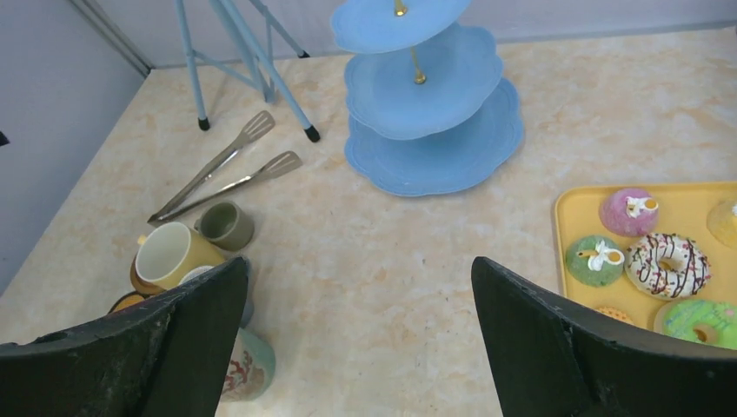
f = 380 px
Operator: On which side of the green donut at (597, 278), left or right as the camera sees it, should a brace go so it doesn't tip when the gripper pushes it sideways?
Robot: right
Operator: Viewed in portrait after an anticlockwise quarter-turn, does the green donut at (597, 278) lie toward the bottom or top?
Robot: top
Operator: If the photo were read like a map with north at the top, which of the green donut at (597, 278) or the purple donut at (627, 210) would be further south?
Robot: the green donut
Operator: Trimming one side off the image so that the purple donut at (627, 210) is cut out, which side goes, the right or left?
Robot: right
